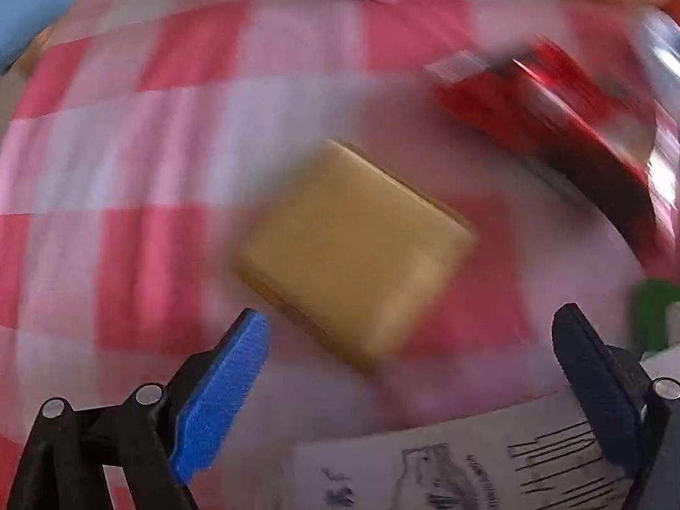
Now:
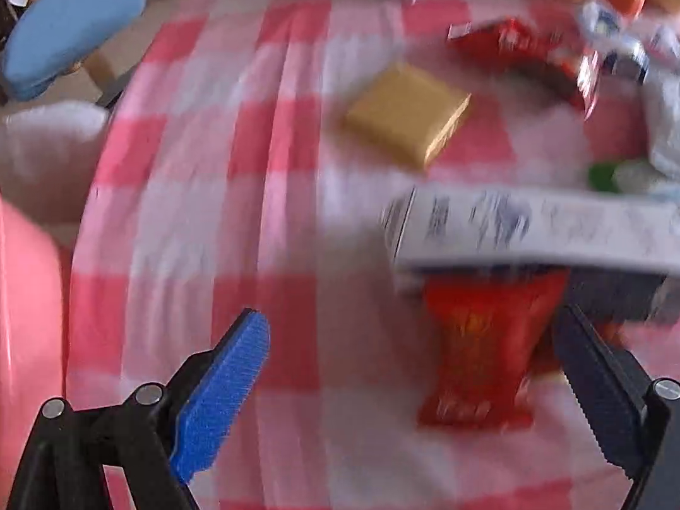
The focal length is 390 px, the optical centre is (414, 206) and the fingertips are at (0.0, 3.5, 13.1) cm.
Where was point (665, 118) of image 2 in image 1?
out of view
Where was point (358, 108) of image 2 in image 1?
[260, 242]
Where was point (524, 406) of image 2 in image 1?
out of view
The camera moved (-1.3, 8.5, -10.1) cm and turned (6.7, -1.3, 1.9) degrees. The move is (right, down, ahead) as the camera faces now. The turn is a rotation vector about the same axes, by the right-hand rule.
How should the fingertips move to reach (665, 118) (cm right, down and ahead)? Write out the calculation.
In image 1: out of view, so can't triangulate
Estimated depth: about 20.8 cm
Right of the camera: about 16.1 cm
Down from the camera: about -5.7 cm
From the fingertips = (right, down, depth) - fingertips = (16.1, -5.7, 20.8) - (0.0, 3.5, 13.1) = (16.1, -9.2, 7.7) cm
If I closed now, would that point be between the fingertips? no
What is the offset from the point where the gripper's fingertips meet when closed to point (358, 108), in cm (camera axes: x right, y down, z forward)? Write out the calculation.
In image 1: (260, 242)
Lens distortion: small
With the camera's turn undone = (260, 242) rotated by (-6.7, 1.3, -1.9) degrees = (269, 293)
Parallax in y = 293 - 108 = 185 px
Pixels from centre = 293 - 206 = 87 px
Depth = (focal length * move down - pixels from centre * move ahead) / parallax = (390 * 8.5 - 87 * (-10.1)) / 185 = (3315 - (-878.7)) / 185 = 4193.7 / 185 = 22.7 cm
Right of the camera: about -3.4 cm
Down from the camera: about -5.9 cm
From the fingertips = (right, down, depth) - fingertips = (-3.4, -5.9, 22.7) - (0.0, 3.5, 13.1) = (-3.4, -9.4, 9.6) cm
If I closed now, would that point be between the fingertips? no
